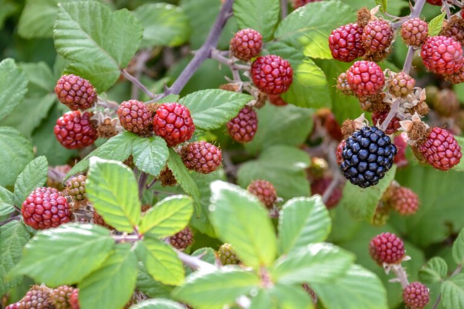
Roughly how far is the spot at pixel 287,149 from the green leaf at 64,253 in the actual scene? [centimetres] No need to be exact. 17
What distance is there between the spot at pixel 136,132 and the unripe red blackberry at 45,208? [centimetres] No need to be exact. 4
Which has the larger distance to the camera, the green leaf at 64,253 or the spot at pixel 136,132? spot at pixel 136,132
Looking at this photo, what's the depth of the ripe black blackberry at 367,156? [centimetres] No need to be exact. 26
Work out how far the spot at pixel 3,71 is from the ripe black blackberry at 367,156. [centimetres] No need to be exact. 14
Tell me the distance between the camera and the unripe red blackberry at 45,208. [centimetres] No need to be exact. 25
